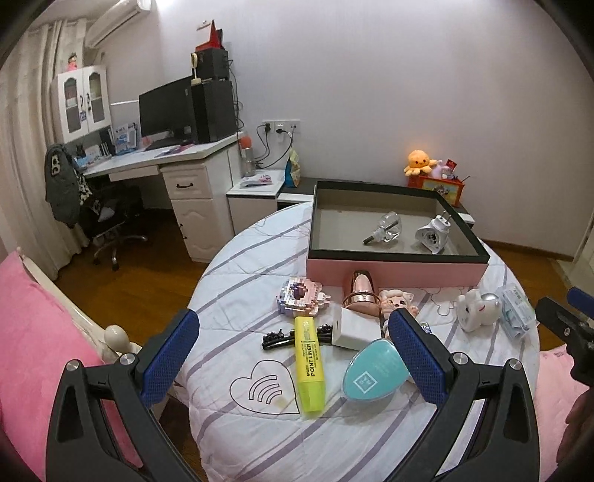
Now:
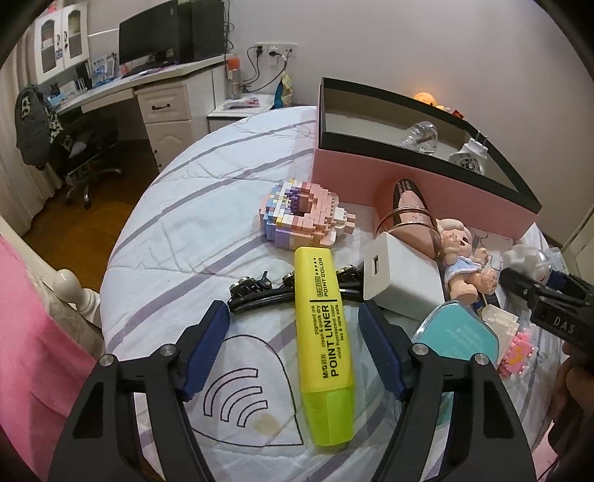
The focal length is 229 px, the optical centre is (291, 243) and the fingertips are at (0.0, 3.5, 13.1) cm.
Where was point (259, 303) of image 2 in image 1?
[277, 344]
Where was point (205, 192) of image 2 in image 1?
[243, 284]
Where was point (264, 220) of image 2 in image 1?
[279, 302]
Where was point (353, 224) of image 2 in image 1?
[329, 301]
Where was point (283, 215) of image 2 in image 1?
[289, 300]
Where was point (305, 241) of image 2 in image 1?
[301, 313]
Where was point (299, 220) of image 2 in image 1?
[297, 302]
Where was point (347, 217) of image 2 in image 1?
[325, 297]
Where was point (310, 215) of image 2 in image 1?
[303, 298]
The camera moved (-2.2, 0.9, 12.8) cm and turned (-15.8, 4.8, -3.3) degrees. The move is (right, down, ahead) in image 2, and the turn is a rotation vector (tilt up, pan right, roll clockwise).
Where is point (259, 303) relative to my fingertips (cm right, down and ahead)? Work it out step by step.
In image 1: (277, 344)
Lens distortion: too large to triangulate
Depth by eye ≈ 12.0 cm
Right of the camera = (x - centre x) · depth / focal length = (259 - 291) · 12.0 / 229 = -1.7 cm
Down from the camera = (y - centre y) · depth / focal length = (303 - 243) · 12.0 / 229 = 3.1 cm
From the fingertips = (right, down, depth) - fingertips = (-1.7, 3.1, 12.0) - (0.0, 3.5, 13.1) = (-1.7, -0.4, -1.1) cm
Between the fingers? yes
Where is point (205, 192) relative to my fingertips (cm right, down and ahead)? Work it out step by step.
In image 1: (243, 284)
Lens distortion: too large to triangulate
Depth by eye ≈ 17.9 cm
Right of the camera ≈ -7.2 cm
Down from the camera ≈ -4.3 cm
From the fingertips = (right, down, depth) - fingertips = (-7.2, -4.3, 17.9) - (0.0, 3.5, 13.1) = (-7.2, -7.8, 4.8) cm
Between the fingers? no
